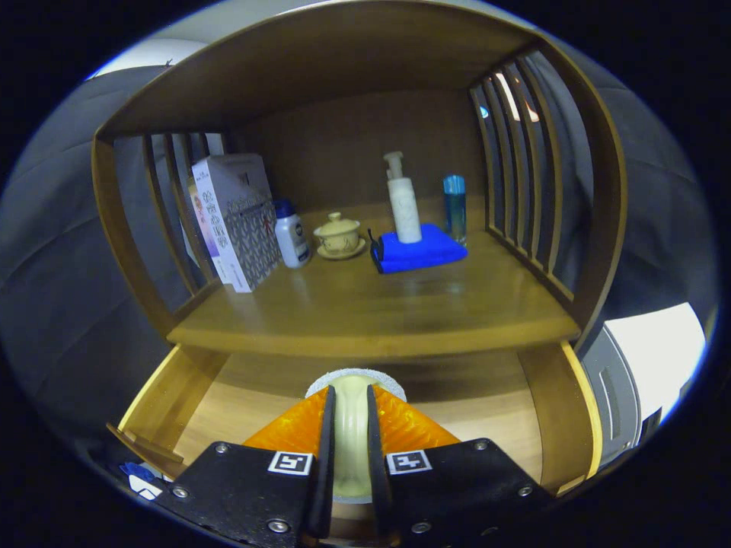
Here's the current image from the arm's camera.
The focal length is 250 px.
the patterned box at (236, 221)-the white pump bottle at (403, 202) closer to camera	the patterned box
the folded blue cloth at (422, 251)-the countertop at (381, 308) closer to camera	the countertop
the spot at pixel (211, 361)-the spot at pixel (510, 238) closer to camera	the spot at pixel (211, 361)
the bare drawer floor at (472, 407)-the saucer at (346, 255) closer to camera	the bare drawer floor
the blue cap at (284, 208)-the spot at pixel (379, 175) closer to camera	the blue cap at (284, 208)
